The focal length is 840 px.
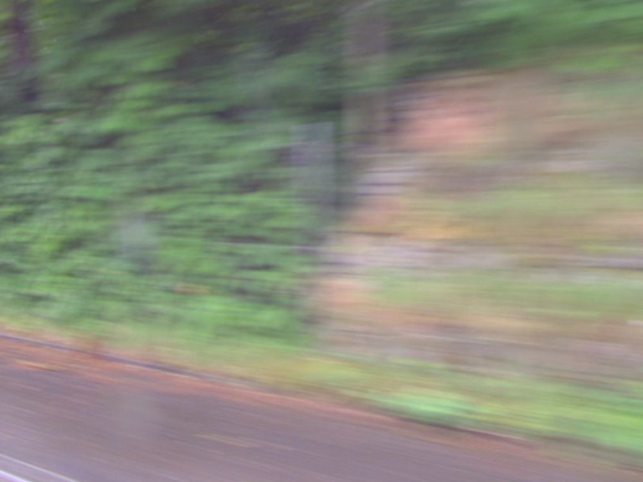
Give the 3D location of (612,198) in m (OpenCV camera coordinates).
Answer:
(1.58, -0.24, 4.86)

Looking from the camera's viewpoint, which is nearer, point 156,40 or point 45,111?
point 156,40

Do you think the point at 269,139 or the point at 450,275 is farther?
the point at 269,139

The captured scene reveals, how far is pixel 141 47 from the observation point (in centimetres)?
642

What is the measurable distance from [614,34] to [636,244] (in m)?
1.36

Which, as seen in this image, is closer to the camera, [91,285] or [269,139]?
[269,139]

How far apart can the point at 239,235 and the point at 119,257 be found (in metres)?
1.25

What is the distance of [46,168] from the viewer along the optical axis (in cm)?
738

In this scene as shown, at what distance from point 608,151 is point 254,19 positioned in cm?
312

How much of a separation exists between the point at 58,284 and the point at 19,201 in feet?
3.26

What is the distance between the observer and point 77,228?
739 cm

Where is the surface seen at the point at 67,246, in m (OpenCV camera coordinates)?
(-2.37, 0.06, 7.56)

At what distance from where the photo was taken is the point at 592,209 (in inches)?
192

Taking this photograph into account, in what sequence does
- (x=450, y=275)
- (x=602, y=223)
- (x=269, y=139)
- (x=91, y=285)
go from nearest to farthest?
1. (x=602, y=223)
2. (x=450, y=275)
3. (x=269, y=139)
4. (x=91, y=285)

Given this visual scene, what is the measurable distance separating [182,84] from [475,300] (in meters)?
3.00

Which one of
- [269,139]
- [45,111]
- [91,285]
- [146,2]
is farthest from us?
[45,111]

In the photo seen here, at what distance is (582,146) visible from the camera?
5.17 m

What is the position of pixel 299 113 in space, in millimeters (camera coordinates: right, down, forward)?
(-186, -975, 6528)

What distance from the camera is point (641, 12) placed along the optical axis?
5.33 meters

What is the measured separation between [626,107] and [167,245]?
3.47 m

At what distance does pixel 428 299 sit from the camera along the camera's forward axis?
17.0 feet

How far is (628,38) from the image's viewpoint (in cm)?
521

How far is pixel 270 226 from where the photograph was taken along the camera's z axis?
627cm
